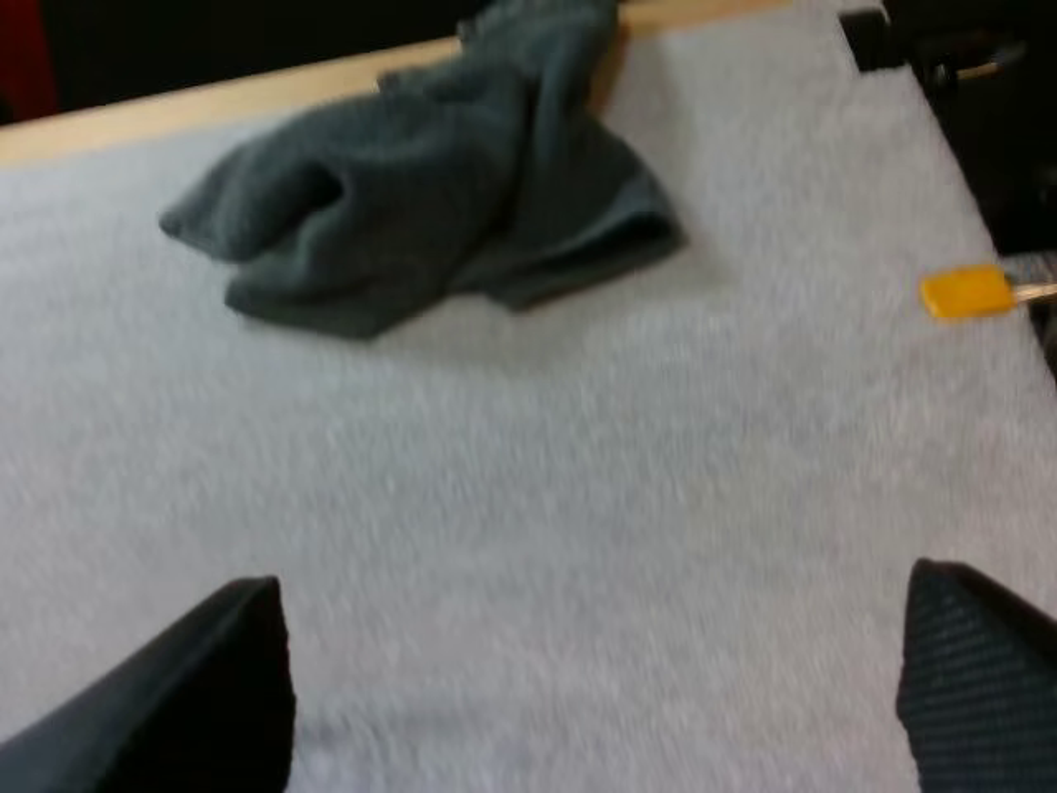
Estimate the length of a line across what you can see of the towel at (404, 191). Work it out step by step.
Actual size ≈ 22.5 cm
Edges: (213, 257), (599, 125)
Size in the image = √((599 - 213)² + (257 - 125)²) = 408 px
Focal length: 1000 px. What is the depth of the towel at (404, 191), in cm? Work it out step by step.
Depth = focal length × actual size / size in the image = 1000 × 22.5 / 408 = 55.1 cm
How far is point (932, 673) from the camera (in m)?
0.106
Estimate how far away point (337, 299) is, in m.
0.504
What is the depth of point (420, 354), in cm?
49.1
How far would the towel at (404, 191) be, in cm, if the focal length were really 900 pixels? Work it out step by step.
Depth = focal length × actual size / size in the image = 900 × 22.5 / 408 = 49.6 cm
